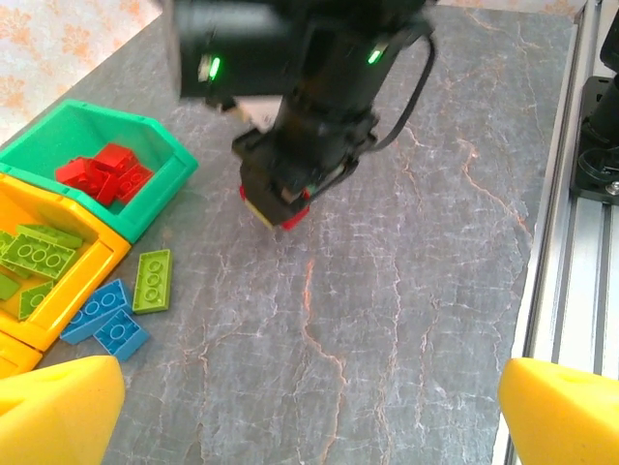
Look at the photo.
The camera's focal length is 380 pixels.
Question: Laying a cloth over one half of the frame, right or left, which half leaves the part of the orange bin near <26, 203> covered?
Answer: left

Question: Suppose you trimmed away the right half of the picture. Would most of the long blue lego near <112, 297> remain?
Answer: yes

